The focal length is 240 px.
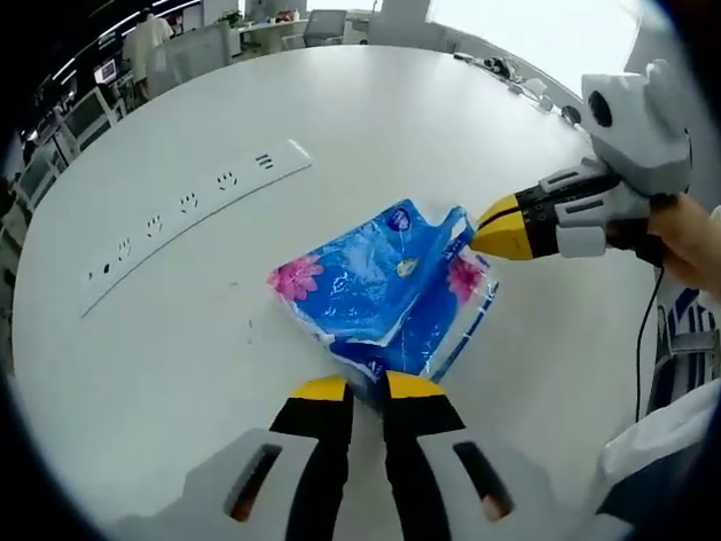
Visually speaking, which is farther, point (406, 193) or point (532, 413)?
point (406, 193)

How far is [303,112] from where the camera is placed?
0.26m

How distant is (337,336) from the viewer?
113 mm

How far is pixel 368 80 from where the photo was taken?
13.66 inches

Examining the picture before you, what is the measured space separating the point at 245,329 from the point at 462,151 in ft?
0.97

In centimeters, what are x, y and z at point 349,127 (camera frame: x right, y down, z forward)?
(-1.5, -16.7, 24.8)

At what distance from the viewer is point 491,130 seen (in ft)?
1.03

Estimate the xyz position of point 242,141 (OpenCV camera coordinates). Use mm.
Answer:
(-135, -144, 222)

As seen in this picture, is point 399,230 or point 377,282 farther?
point 399,230

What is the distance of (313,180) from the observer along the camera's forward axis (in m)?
0.20

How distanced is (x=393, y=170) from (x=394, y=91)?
244 mm

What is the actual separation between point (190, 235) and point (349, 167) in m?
0.15

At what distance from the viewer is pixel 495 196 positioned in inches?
8.76

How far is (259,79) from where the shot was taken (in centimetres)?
33.1

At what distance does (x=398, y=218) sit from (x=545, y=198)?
110 millimetres

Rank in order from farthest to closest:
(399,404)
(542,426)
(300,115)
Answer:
(300,115) > (542,426) > (399,404)

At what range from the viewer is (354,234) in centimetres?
16.4
